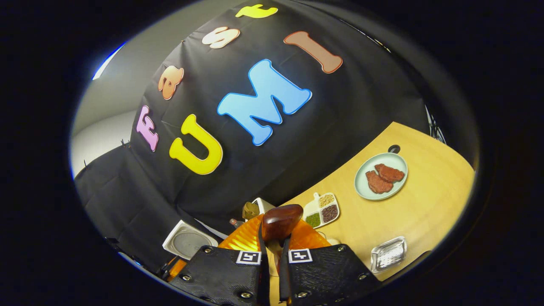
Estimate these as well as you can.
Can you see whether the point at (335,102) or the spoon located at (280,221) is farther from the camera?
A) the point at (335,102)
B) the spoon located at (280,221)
A
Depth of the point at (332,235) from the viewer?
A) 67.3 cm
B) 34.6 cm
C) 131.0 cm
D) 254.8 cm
B
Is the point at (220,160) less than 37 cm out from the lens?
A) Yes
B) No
B
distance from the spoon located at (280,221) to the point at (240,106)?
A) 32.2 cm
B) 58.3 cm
B
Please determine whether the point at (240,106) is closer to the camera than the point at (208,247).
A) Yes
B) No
B
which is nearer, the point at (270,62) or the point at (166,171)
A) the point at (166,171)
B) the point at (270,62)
B
